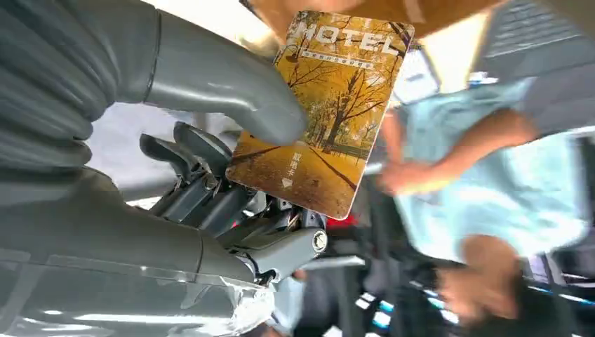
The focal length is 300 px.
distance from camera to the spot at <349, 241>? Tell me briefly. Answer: The z-distance from the camera to the spot at <349, 241> is 1.17m.
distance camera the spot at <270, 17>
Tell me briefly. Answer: The range from the camera to the spot at <270, 17> is 0.26m.
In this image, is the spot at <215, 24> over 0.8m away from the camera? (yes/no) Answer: no
